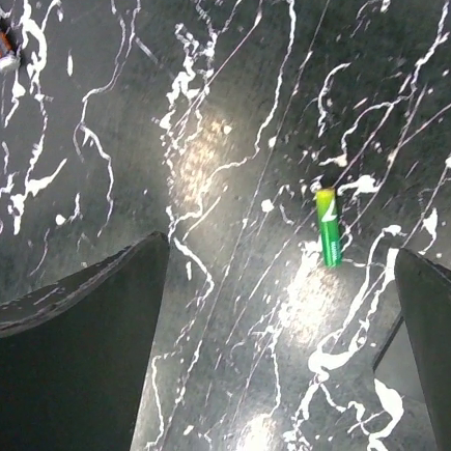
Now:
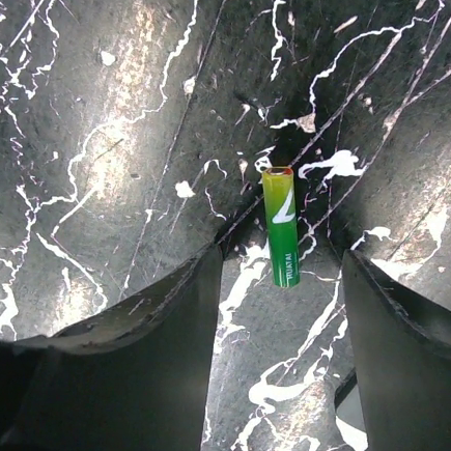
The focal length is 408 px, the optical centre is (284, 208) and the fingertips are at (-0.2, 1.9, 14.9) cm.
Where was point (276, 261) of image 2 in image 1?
[325, 248]
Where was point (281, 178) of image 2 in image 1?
[326, 192]
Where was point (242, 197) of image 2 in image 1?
[303, 209]
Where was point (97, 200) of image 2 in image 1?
[214, 214]
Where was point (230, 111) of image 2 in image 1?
[295, 155]
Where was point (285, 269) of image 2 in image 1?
[331, 253]
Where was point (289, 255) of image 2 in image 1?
[334, 243]
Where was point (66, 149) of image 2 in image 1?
[199, 183]
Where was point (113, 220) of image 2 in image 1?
[222, 227]
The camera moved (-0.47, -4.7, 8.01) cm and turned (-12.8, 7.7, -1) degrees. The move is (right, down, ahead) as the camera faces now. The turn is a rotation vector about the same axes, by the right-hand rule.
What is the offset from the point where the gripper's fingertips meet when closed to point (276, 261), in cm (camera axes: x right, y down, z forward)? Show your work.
Match in image 1: (325, 248)
Lens distortion: small
Without the rotation = (325, 248) rotated by (12.8, -7.7, 1) degrees = (270, 157)
Parallax in y = 157 − 261 = -104 px
Pixels from centre = 157 − 208 = -51 px
Depth = (focal length × move down − pixels from centre × move ahead) ÷ parallax = (408 × (-4.7) − (-51) × 8.01) ÷ (-104) = (-1917.6 − (-408.51)) ÷ (-104) = -1509.09 ÷ (-104) = 14.5 cm
Right of the camera = (x − centre x) × depth ÷ focal length = (276 − 284) × 14.5 ÷ 408 = -0.3 cm
Down from the camera = (y − centre y) × depth ÷ focal length = (261 − 208) × 14.5 ÷ 408 = 1.9 cm
Offset = (right, down, depth) − fingertips = (-0.3, 1.9, 14.5) − (-0.2, 1.9, 14.9) = (-0.1, 0.0, -0.4) cm
Would closing now pinch that exact spot? yes
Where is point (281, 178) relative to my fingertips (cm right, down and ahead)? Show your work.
Match in image 1: (326, 192)
Lens distortion: small
Without the rotation = (326, 192) rotated by (12.8, -7.7, 1) degrees = (272, 99)
Parallax in y = 99 − 178 = -79 px
Pixels from centre = 99 − 208 = -109 px
Depth = (focal length × move down − pixels from centre × move ahead) ÷ parallax = (408 × (-4.7) − (-109) × 8.01) ÷ (-79) = (-1917.6 − (-873.09)) ÷ (-79) = -1044.51 ÷ (-79) = 13.2 cm
Right of the camera = (x − centre x) × depth ÷ focal length = (281 − 284) × 13.2 ÷ 408 = -0.1 cm
Down from the camera = (y − centre y) × depth ÷ focal length = (178 − 208) × 13.2 ÷ 408 = -1.0 cm
Offset = (right, down, depth) − fingertips = (-0.1, -1.0, 13.2) − (-0.2, 1.9, 14.9) = (0.1, -2.9, -1.7) cm
Would closing now pinch that exact spot? no
